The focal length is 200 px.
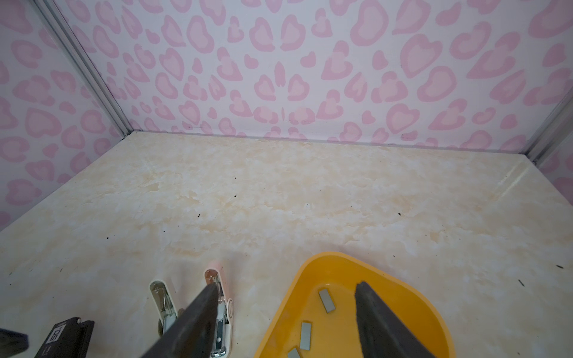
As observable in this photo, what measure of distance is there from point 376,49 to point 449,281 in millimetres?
420

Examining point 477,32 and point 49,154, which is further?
point 49,154

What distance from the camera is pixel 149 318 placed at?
0.289 m

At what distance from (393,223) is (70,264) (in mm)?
585

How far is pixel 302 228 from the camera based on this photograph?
1.218 feet

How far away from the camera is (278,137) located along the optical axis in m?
0.616

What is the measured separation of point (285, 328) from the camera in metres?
0.243

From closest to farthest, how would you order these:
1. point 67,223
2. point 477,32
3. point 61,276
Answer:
1. point 61,276
2. point 477,32
3. point 67,223

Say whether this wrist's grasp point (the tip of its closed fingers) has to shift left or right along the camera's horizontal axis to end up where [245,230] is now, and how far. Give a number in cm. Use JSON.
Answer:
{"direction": "left", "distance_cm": 7.4}

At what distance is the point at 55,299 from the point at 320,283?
16.61 inches

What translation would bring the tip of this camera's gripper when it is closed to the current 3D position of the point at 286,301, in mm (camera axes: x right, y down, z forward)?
(3, 81, 136)

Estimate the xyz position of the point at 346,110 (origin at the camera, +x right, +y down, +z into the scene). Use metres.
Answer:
(0.158, -0.167, 0.520)

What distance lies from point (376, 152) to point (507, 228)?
0.260 metres

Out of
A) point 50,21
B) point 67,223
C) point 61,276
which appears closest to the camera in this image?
point 61,276

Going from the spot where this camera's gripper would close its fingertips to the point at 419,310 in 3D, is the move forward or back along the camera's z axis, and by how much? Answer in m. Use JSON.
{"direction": "forward", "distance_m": 0.129}

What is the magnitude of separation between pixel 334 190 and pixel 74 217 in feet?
1.875

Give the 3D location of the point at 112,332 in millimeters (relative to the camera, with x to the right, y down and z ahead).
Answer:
(-244, 202, 281)

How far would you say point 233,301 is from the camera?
296 millimetres

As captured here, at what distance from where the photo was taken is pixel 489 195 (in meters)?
0.383

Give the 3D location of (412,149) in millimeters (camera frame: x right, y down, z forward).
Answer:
(316, -68, 496)

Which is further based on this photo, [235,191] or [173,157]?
[173,157]

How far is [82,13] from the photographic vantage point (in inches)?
20.39

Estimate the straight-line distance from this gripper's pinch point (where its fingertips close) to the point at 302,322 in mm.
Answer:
216

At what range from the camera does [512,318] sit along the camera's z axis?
0.252 m

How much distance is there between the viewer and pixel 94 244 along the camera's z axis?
15.19 inches

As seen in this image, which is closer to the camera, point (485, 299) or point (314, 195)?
point (485, 299)

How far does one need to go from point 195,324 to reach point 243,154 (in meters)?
0.494
